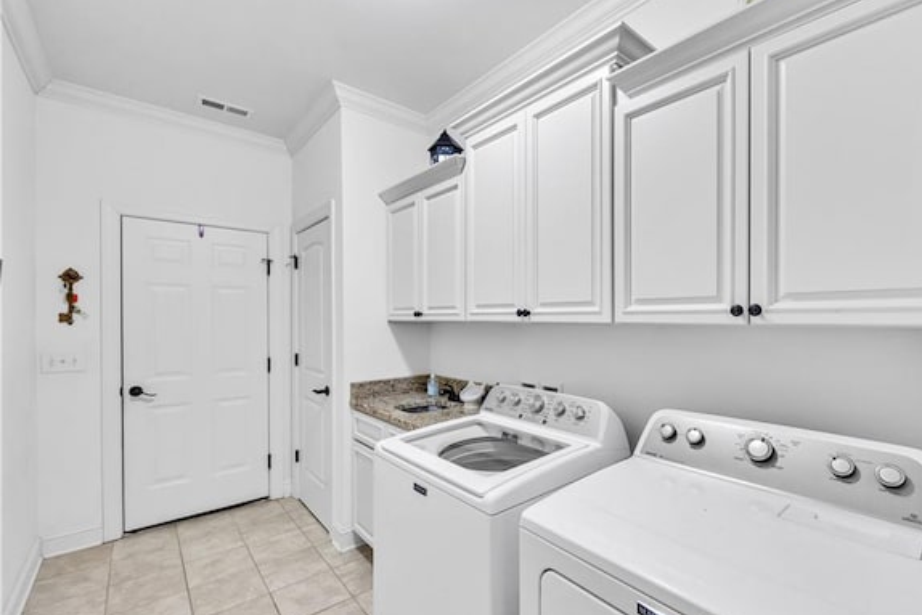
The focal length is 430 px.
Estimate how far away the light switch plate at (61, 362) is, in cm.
256.4
